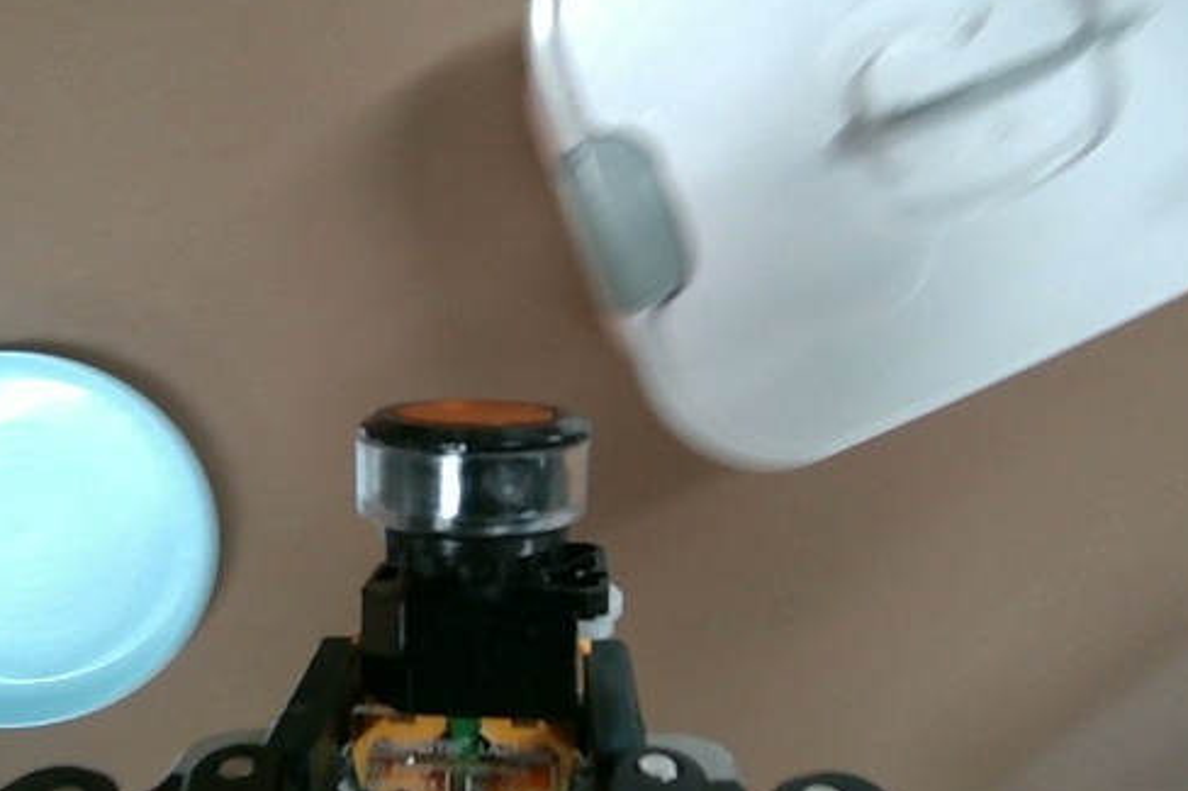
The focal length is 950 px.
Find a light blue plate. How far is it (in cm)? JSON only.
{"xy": [3, 517], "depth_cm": 45.6}
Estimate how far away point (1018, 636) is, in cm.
59.0
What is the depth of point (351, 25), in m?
0.464
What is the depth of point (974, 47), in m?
0.368
